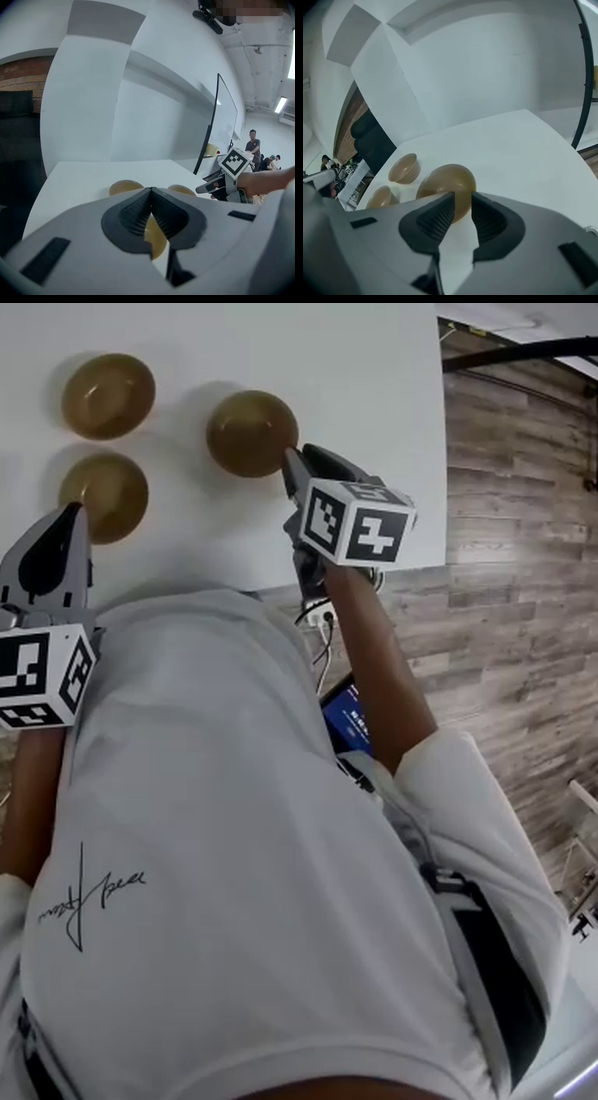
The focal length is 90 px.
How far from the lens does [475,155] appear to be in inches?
9.84

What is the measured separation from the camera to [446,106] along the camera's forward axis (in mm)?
463

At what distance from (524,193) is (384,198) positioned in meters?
0.354

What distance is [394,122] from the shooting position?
549mm

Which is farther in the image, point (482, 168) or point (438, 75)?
point (438, 75)

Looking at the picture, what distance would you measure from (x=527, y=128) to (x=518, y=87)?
1.229ft

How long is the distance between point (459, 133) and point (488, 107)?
31.9cm

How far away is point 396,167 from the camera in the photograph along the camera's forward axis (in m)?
0.304

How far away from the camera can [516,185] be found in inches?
5.48

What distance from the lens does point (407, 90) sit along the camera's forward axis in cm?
40.4

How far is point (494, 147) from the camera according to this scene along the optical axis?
24.1 cm

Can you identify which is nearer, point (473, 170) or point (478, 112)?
point (473, 170)

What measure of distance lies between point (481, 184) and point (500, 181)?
41 millimetres

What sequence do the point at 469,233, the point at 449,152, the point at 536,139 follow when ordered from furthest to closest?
1. the point at 449,152
2. the point at 536,139
3. the point at 469,233

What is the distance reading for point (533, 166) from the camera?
0.146m

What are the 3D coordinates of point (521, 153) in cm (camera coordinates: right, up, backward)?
(17.5, -1.4, -18.5)

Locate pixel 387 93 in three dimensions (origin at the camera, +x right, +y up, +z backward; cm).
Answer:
(-36.6, 30.2, -43.0)

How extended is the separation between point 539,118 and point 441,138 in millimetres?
421

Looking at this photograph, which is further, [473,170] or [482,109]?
[482,109]

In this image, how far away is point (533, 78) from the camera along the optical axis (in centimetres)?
33.5

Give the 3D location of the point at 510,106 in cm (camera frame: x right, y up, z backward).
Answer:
(38.4, 27.0, -48.6)

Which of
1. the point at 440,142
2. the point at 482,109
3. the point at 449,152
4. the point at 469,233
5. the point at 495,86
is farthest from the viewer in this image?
the point at 482,109

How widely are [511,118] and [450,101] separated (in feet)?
1.180
